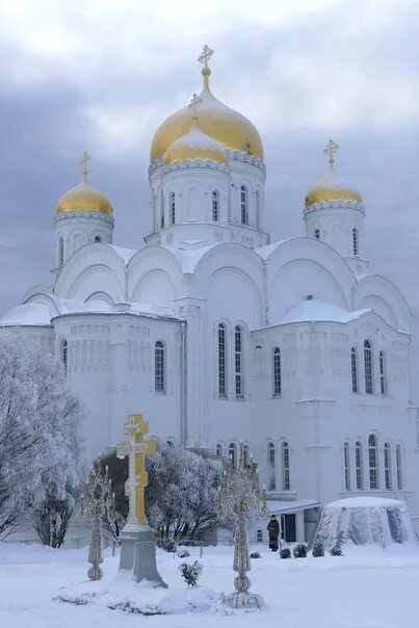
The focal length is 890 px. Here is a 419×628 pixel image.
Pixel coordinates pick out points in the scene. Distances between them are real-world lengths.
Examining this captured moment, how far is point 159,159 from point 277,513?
52.8 feet

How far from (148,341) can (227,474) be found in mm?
16407

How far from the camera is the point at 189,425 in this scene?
30875mm

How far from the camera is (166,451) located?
90.6 feet

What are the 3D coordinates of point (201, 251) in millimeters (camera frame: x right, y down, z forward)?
(-309, -2337, 32969)

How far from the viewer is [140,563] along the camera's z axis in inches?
525

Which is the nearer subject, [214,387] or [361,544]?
[361,544]

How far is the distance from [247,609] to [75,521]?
54.0ft

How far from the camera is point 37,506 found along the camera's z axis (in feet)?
76.7

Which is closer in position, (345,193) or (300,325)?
(300,325)

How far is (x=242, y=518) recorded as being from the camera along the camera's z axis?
44.0 ft

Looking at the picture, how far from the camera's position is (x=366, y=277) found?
37.9 metres

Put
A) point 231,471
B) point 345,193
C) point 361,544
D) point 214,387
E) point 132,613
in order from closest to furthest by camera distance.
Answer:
point 132,613 < point 231,471 < point 361,544 < point 214,387 < point 345,193

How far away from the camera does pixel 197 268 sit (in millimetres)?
31859

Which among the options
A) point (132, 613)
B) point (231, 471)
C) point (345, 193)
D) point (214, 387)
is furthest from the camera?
point (345, 193)

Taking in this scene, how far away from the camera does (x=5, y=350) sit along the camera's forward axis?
2370 centimetres

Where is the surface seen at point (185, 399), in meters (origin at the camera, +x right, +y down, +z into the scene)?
(-0.84, 3.00, 31.03)

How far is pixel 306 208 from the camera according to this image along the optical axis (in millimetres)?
40969

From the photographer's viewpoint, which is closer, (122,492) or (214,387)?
(122,492)

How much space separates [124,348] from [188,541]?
7201mm

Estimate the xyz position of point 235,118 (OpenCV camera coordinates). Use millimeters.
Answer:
(1121, -8455, 38281)

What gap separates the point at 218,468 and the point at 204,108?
17393 mm

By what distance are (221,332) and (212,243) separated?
3768 mm
